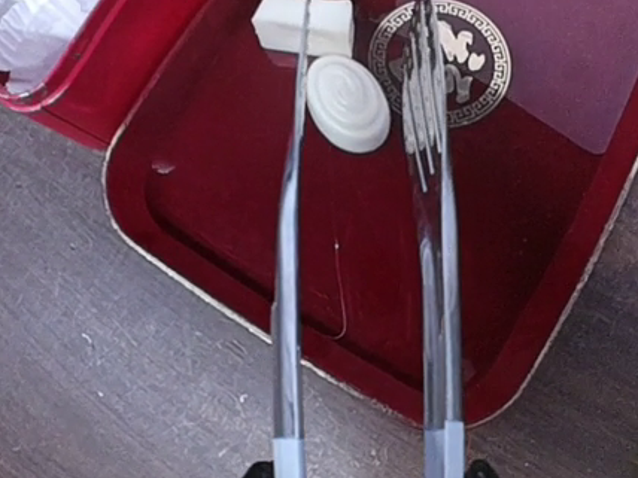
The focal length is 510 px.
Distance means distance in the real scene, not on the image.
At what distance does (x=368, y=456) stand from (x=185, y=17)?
6.88 inches

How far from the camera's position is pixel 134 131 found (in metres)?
0.177

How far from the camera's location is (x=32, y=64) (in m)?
0.184

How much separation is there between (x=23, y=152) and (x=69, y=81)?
3.17 inches

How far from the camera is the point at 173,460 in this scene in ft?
0.596

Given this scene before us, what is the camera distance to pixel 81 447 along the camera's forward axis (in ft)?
0.612

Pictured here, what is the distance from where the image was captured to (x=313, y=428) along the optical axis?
0.177 meters

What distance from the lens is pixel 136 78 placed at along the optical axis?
0.168 metres

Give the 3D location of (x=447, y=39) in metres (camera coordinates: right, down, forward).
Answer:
(0.049, -0.077, 0.181)

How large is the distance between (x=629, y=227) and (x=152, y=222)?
0.183m

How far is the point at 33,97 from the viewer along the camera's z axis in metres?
0.139

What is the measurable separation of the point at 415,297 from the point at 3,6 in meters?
0.227

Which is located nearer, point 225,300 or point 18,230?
point 225,300

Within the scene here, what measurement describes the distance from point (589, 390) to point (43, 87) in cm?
21.6

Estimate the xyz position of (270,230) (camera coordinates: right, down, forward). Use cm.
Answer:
(-1.8, -0.3, 18.3)

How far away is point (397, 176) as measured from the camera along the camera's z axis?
179 millimetres

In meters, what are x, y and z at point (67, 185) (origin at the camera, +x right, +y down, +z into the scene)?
(-0.107, -0.021, 0.196)

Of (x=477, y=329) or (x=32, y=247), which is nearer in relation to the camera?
(x=477, y=329)

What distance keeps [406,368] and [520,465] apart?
2.35 inches

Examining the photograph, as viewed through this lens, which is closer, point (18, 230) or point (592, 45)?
point (592, 45)

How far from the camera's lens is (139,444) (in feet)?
0.602
